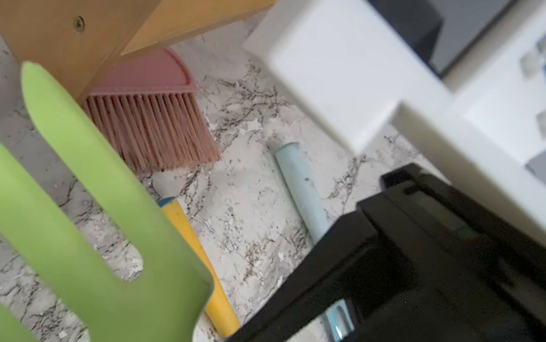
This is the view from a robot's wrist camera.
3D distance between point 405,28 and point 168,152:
27 cm
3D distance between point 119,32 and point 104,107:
9 cm
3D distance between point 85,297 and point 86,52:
18 cm
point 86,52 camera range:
24 cm
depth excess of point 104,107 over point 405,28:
22 cm
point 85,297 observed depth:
10 cm
